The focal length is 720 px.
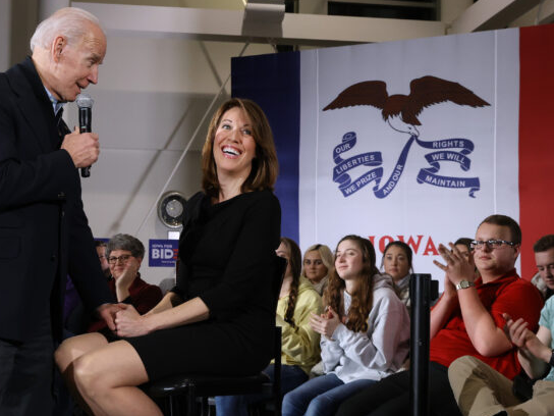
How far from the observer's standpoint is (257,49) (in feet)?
29.4

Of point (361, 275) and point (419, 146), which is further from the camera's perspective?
point (419, 146)

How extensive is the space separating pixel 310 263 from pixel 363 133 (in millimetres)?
1915

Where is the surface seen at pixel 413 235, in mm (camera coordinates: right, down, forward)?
(1155, 228, 6072)

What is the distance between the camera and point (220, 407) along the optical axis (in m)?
3.75

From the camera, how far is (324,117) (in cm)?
658

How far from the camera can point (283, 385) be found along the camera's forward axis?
12.6ft

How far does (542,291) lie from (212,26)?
16.3 feet

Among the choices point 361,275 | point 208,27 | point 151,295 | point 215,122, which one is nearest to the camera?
point 215,122

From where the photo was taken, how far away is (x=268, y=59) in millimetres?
6848

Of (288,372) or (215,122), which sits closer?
(215,122)

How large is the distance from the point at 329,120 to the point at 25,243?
16.4 ft

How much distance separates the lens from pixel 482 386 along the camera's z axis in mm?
2552

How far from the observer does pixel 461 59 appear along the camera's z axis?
6.06m

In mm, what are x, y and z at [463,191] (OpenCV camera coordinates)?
(1530, -137, 5906)

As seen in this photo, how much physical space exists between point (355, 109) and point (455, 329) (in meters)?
3.62

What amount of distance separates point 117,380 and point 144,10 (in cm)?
642

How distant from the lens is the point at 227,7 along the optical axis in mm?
8995

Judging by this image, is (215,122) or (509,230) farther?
(509,230)

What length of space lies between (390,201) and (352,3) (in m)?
3.92

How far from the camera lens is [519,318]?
8.32 feet

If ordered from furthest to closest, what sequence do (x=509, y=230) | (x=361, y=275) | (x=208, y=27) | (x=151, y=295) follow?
(x=208, y=27)
(x=151, y=295)
(x=361, y=275)
(x=509, y=230)

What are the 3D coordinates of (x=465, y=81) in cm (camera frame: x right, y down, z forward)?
(157, -106, 601)
